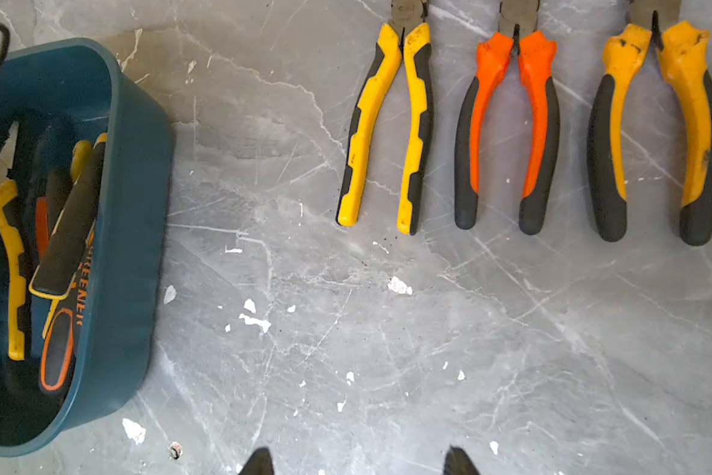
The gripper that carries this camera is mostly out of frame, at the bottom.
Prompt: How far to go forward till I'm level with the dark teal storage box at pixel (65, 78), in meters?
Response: About 0.254 meters along the axis.

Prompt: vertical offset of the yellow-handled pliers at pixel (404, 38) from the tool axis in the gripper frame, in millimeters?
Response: The up/down offset of the yellow-handled pliers at pixel (404, 38) from the tool axis, in the end effector's frame, is 78 millimeters up.

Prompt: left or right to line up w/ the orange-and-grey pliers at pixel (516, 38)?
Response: The answer is right.

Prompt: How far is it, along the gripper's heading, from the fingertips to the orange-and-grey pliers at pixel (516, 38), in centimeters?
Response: 21.0 centimeters forward.

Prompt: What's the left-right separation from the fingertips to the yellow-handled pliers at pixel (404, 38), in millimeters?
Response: Just about 33 millimeters to the right.

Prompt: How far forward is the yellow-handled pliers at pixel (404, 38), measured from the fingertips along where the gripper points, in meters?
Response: 0.227 meters more.

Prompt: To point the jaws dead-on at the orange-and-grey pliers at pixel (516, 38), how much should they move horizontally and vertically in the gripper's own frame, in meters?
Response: Shift 0.099 meters to the right and 0.079 meters up.

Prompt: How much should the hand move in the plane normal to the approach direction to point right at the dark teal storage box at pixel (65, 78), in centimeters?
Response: Aligning the claw with the dark teal storage box at pixel (65, 78) in the tool frame takes 21.3 centimeters to the left and 5.2 centimeters up.

